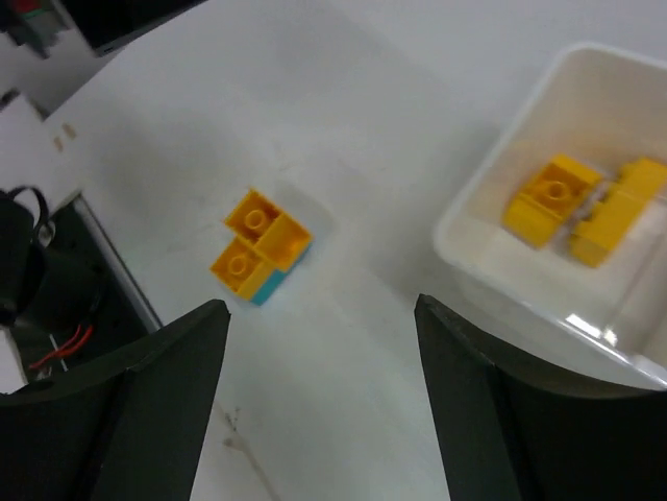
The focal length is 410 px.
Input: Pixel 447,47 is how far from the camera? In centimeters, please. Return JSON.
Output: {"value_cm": 34.8}
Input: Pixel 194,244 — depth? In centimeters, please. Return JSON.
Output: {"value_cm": 35.1}
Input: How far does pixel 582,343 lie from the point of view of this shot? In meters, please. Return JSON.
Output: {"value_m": 0.171}
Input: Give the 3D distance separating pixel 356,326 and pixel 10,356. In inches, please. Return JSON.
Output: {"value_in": 12.5}
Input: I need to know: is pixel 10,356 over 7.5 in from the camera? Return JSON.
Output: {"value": true}
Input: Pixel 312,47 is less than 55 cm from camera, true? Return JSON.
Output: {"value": true}
